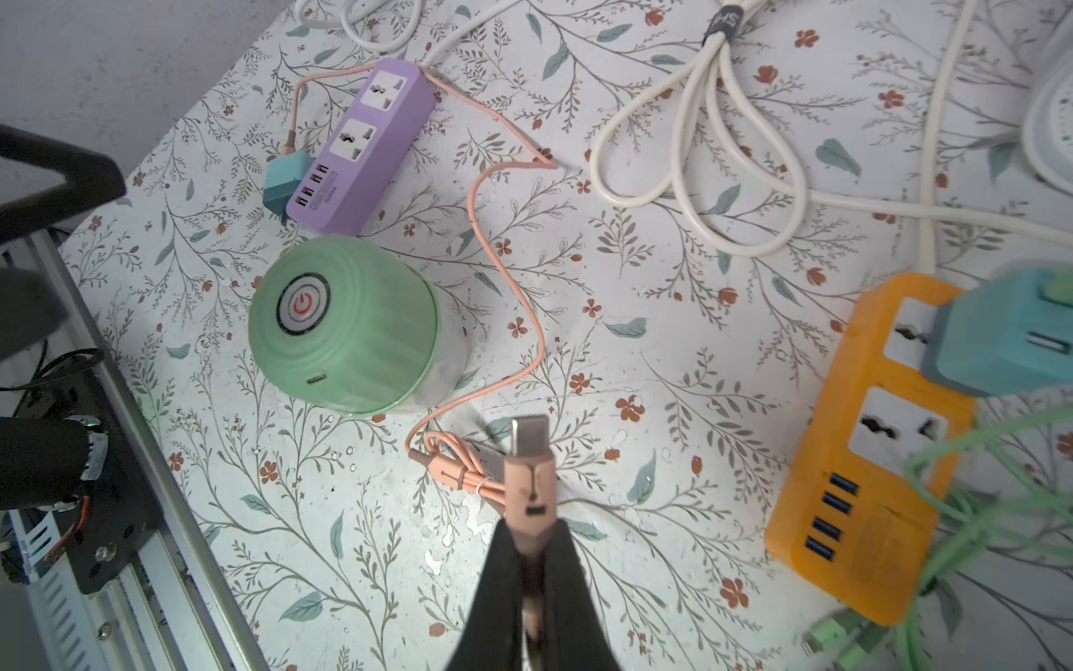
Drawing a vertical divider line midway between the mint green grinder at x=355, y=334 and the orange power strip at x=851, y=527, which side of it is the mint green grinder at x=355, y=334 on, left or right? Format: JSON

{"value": "left"}

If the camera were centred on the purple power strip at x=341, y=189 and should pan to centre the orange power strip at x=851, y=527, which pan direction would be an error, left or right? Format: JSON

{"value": "left"}

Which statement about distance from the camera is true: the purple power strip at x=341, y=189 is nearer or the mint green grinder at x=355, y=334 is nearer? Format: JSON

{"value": "the mint green grinder is nearer"}

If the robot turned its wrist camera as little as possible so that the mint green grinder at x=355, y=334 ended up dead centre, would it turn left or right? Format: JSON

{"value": "left"}

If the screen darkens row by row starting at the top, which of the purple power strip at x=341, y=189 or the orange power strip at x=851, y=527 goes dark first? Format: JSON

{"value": "the purple power strip"}

